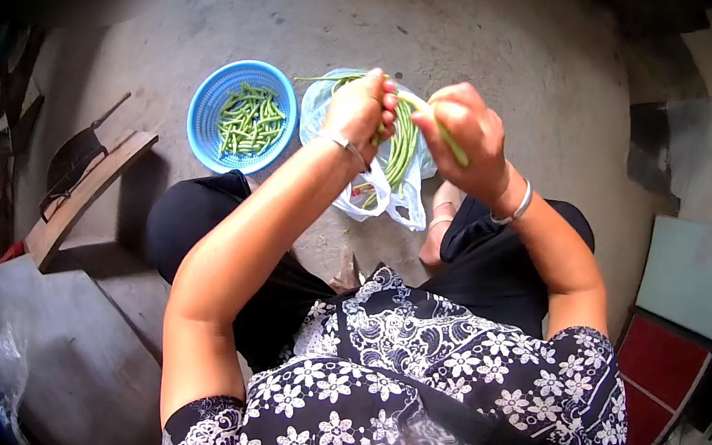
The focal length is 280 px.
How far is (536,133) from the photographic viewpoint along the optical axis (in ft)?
2.470

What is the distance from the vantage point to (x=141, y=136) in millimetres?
572

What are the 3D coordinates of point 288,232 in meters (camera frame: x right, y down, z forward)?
(-0.058, 0.009, 0.235)

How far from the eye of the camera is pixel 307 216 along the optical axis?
24.1 cm

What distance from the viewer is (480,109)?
19.2 cm

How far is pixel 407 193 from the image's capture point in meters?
0.651

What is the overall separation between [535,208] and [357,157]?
0.629 feet

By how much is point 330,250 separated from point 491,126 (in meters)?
0.570

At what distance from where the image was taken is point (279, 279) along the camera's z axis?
0.919m

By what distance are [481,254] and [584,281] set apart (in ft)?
0.551

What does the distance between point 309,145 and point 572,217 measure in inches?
14.86

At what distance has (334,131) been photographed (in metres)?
0.227

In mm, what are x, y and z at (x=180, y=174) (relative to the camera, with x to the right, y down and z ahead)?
(-480, -124, 642)

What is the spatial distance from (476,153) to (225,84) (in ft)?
2.114

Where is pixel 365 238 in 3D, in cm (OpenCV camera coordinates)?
(2.6, 4.3, 74.5)

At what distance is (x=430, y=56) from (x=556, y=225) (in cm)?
64.4

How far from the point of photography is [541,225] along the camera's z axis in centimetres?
24.8

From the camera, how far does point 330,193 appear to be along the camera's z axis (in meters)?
0.245
